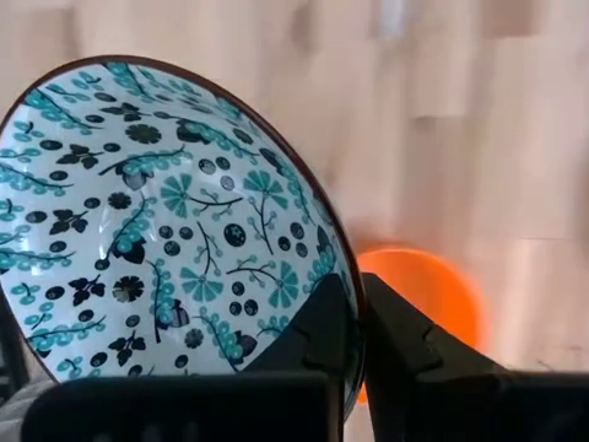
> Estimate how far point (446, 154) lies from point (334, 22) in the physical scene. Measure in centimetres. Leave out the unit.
11.7
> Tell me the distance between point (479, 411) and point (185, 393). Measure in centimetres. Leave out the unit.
2.9
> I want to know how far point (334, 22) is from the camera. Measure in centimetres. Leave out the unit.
26.3
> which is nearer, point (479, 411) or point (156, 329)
point (479, 411)
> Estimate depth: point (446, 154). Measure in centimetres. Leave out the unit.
27.5
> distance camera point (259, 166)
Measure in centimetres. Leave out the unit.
13.8
